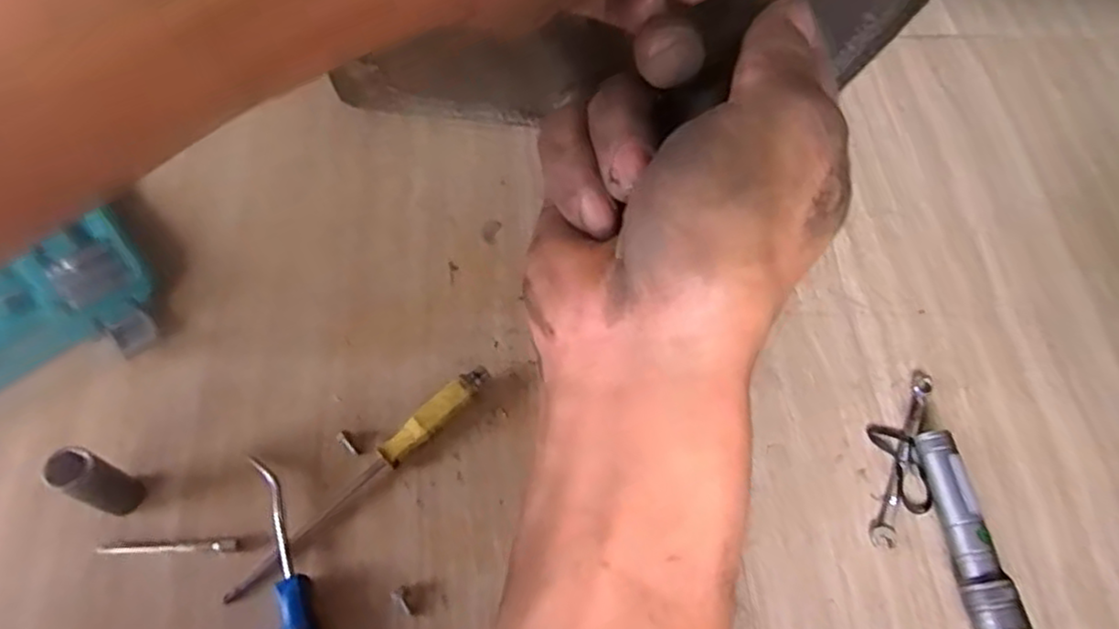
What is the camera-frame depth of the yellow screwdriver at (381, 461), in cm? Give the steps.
Edge pixels: (233, 602), (484, 367)
True size parallel to the image plane ≈ 25.9 cm
Apparent size = √((484 − 233)² + (602 − 367)²) = 344 px
Focal length ≈ 720 px
Depth = focal length × true size ÷ apparent size = 720 × 25.9 ÷ 344 = 54.2 cm
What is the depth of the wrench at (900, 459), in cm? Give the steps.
Edge pixels: (920, 370), (875, 546)
True size parallel to the image plane ≈ 14.9 cm
Apparent size = √((920 − 875)² + (546 − 370)²) = 182 px
Depth = focal length × true size ÷ apparent size = 720 × 14.9 ÷ 182 = 58.9 cm
